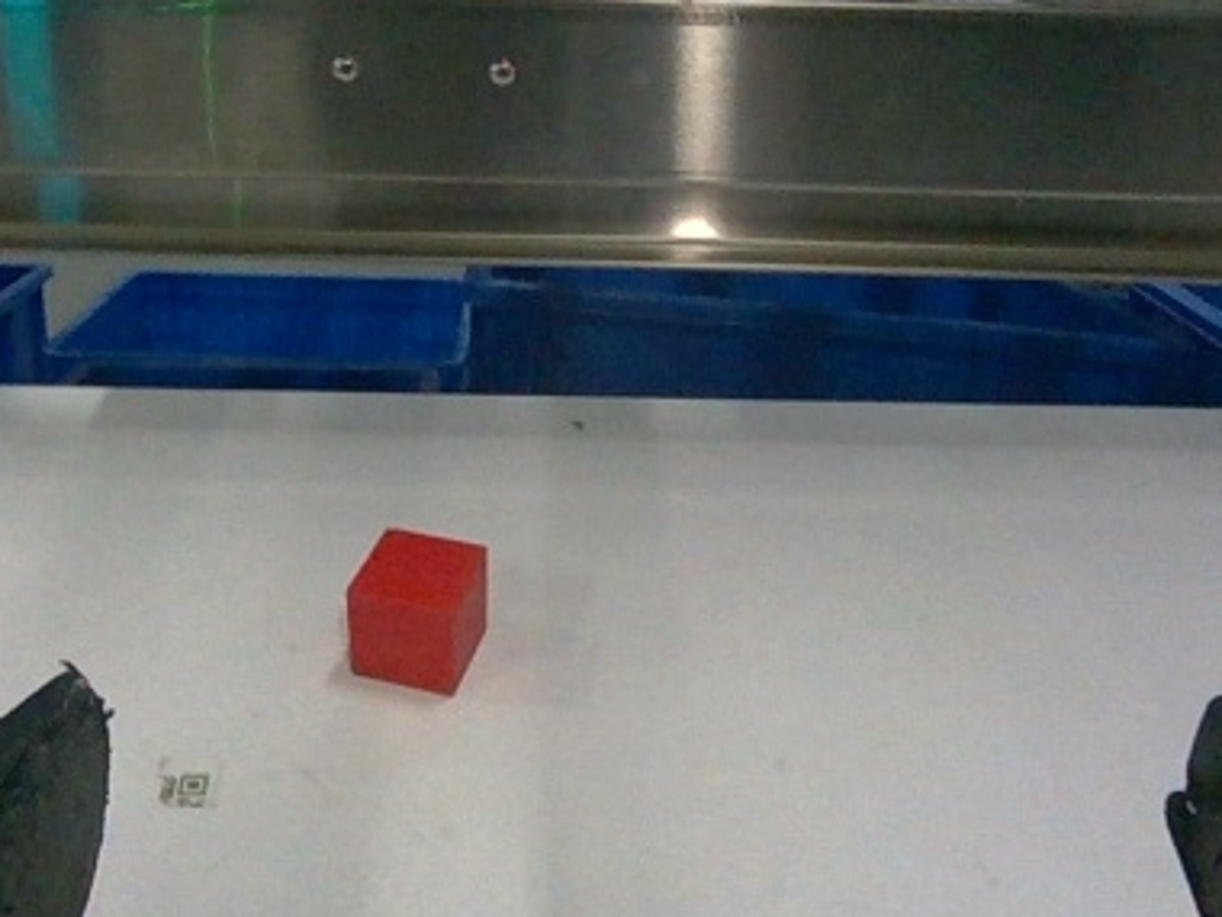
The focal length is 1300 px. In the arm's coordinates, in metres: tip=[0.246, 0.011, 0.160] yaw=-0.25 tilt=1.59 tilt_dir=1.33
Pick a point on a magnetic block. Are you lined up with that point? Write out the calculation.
Magnetic block: at (419, 587)
Going straight down, the gripper lands: below the image
Gap right in the image ~ -0.046 m
Gap up in the image ~ 0.247 m
Image right, in the arm's axes = (cos(yaw), sin(yaw)) = (cos(-0.25), sin(-0.25)) = (0.969, -0.247)
Image up, in the arm's axes = (-sin(yaw), cos(yaw)) = (0.247, 0.969)
Move = gap right * image right + gap up * image up = -0.046 * (0.969, -0.247) + 0.247 * (0.247, 0.969) = (0.016, 0.251) m
Target = tip + move = (0.246, 0.011) + (0.016, 0.251) = (0.262, 0.262) m
Length of the move = sqrt(0.016**2 + 0.251**2) = 0.252 m
Lined up (within 0.02 m)? 0.252 >= 0.02, so no
